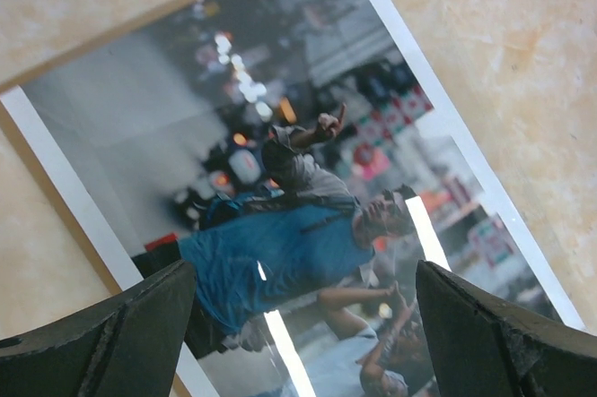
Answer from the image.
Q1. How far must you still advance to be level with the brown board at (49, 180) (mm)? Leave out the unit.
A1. 113

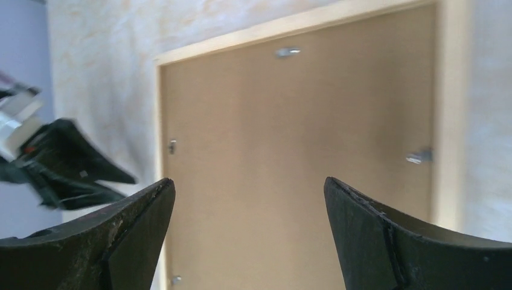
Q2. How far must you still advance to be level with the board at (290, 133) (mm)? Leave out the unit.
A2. 98

